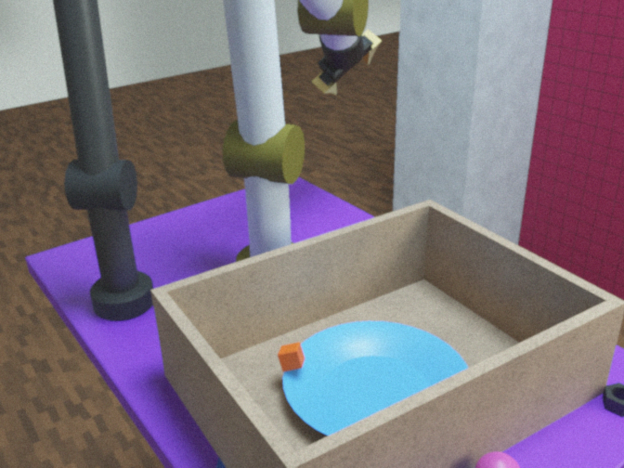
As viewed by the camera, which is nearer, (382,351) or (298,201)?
(382,351)

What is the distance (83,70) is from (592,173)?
199.7 centimetres

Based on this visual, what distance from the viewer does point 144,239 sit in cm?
108.4

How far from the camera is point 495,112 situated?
2292 mm

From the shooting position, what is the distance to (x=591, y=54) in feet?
7.195

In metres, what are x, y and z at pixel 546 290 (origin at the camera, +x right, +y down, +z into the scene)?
(0.265, 0.063, 0.757)

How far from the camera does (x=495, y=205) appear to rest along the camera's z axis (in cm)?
249.9

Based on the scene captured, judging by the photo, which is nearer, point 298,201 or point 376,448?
point 376,448

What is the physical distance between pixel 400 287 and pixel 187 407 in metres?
0.349

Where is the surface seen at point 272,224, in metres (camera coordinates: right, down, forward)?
(-0.054, -0.013, 0.902)

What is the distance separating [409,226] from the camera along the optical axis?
35.07 inches

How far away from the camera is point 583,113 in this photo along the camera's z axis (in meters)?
2.282

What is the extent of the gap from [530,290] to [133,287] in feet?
1.657

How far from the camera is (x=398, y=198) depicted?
8.724 feet

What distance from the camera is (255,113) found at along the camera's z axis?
82.2cm

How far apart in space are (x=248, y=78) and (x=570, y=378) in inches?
19.31

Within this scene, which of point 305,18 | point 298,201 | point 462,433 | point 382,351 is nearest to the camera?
point 462,433
